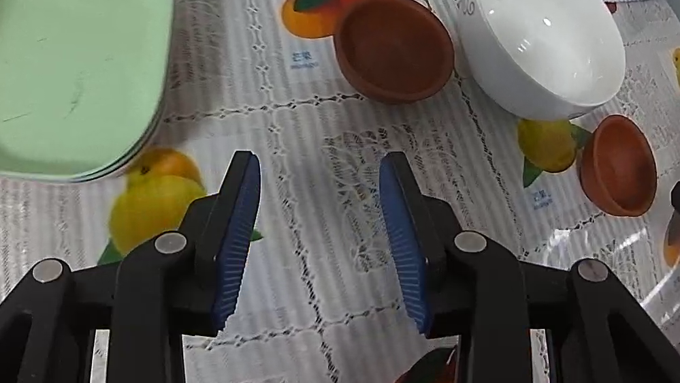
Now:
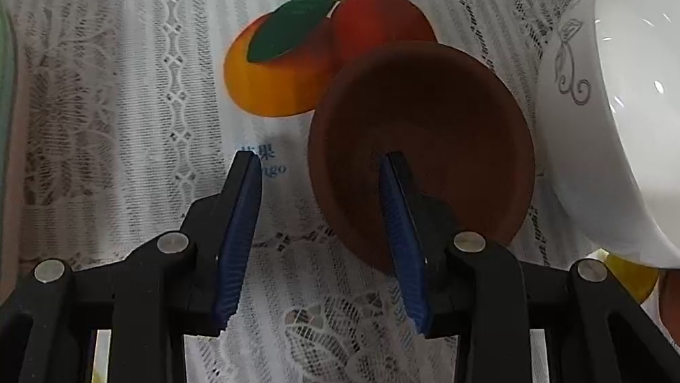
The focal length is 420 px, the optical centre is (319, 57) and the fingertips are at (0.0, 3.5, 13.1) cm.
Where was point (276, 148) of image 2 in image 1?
[312, 54]
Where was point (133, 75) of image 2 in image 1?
[229, 17]
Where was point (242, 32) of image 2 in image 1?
out of view
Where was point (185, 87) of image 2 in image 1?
[260, 23]
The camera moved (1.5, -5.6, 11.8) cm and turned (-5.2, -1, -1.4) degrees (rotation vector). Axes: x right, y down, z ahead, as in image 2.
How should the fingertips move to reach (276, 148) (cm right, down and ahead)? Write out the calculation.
Same point in image 1: (312, 54)
Lens distortion: small
With the camera's turn undone = (312, 54) rotated by (5.2, 1, 1.4) degrees = (320, 16)
Disparity in y = 16 - 148 = -132 px
Pixels from centre = 16 - 57 = -41 px
Depth = (focal length * move down - pixels from centre * move ahead) / disparity = (420 * (-5.6) - (-41) * 11.8) / (-132) = (-2352 - (-483.8)) / (-132) = -1868.2 / (-132) = 14.2 cm
Right of the camera = (x - centre x) * depth / focal length = (276 - 319) * 14.2 / 420 = -1.5 cm
Down from the camera = (y - centre y) * depth / focal length = (148 - 57) * 14.2 / 420 = 3.1 cm
Offset = (right, down, depth) - fingertips = (-1.5, 3.1, 14.2) - (0.0, 3.5, 13.1) = (-1.5, -0.4, 1.1) cm
Between the fingers? maybe
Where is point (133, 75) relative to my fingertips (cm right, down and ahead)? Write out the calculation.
Same point in image 1: (229, 17)
Lens distortion: too large to triangulate
Depth: about 13.9 cm
Right of the camera: about -6.6 cm
Down from the camera: about 0.6 cm
Offset = (right, down, depth) - fingertips = (-6.6, 0.6, 13.9) - (0.0, 3.5, 13.1) = (-6.6, -2.9, 0.8) cm
Between the fingers? no
